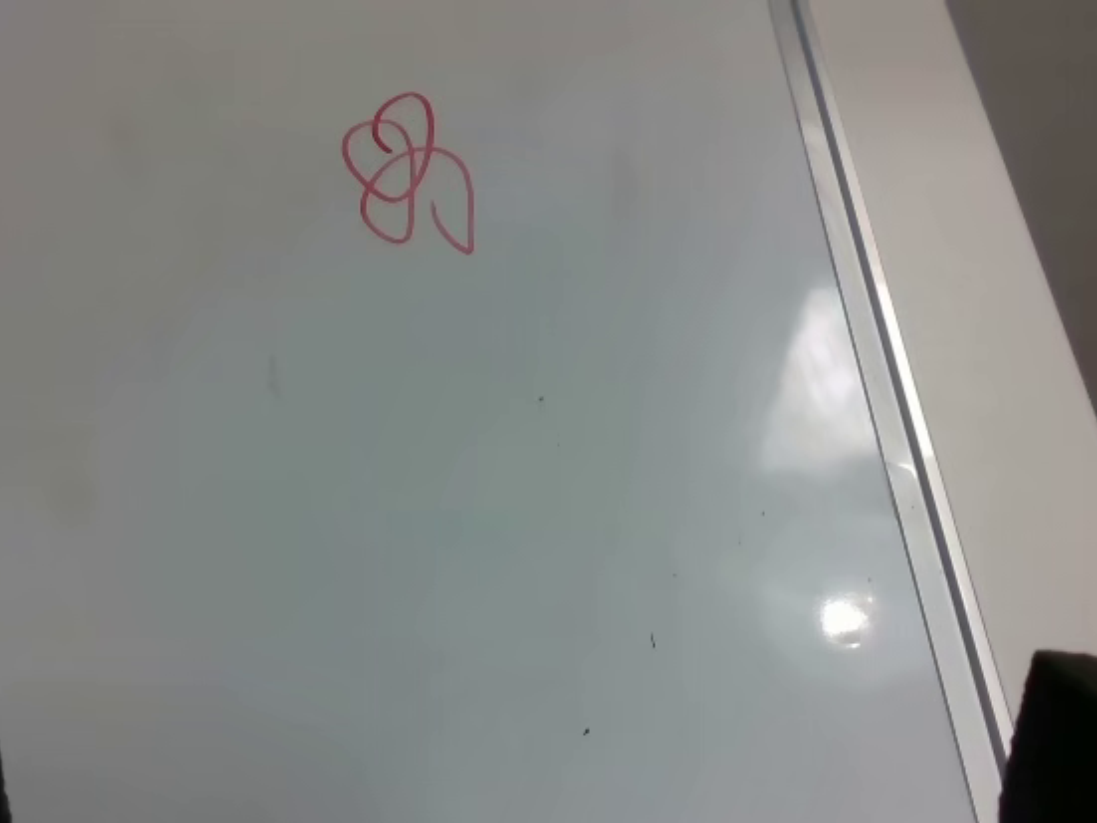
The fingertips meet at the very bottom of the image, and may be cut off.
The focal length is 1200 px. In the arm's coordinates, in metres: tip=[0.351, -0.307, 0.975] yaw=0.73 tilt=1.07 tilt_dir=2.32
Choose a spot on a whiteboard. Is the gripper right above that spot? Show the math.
Whiteboard: pixel (423, 588)
Where the gripper would land: below the picture
Error right in the picture ≈ -0.028 m
Error up in the picture ≈ 0.168 m
Picture right, in the arm's axes = (cos(yaw), sin(yaw)) = (cos(0.73), sin(0.73)) = (0.745, 0.667)
Picture up, in the arm's axes = (-sin(yaw), cos(yaw)) = (-0.667, 0.745)
Move = error right * picture right + error up * picture up = -0.028 * (0.745, 0.667) + 0.168 * (-0.667, 0.745) = (-0.133, 0.106) m
Goal = tip + move = (0.351, -0.307) + (-0.133, 0.106) = (0.218, -0.201) m
Distance to move = sqrt((-0.133)^2 + 0.106^2) = 0.170 m
Lined up (within 0.02 m)? 0.170 >= 0.02, so no
